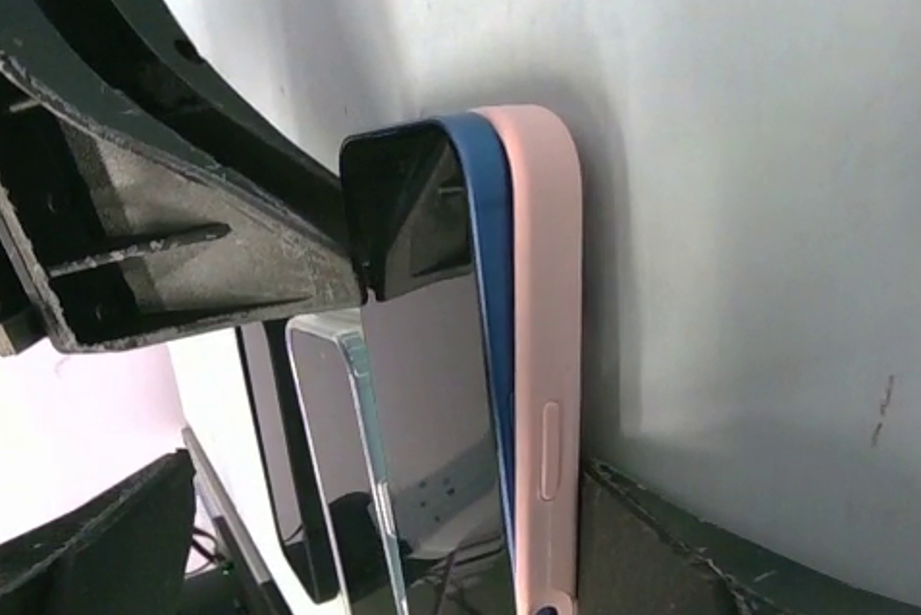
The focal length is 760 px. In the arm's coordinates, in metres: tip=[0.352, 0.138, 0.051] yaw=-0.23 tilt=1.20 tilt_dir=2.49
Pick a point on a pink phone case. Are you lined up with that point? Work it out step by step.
Pink phone case: at (540, 149)
Where the gripper would land if it went straight down: (540, 420)
Gap right in the image ~ 0.014 m
Gap up in the image ~ 0.061 m
Image right, in the arm's axes = (cos(yaw), sin(yaw)) = (cos(-0.23), sin(-0.23)) = (0.974, -0.228)
Image up, in the arm's axes = (-sin(yaw), cos(yaw)) = (0.228, 0.974)
Move = gap right * image right + gap up * image up = 0.014 * (0.974, -0.228) + 0.061 * (0.228, 0.974) = (0.028, 0.056) m
Target = tip + move = (0.352, 0.138) + (0.028, 0.056) = (0.380, 0.194) m
Distance to move = sqrt(0.028**2 + 0.056**2) = 0.063 m
Lined up (within 0.02 m)? 0.063 >= 0.02, so no
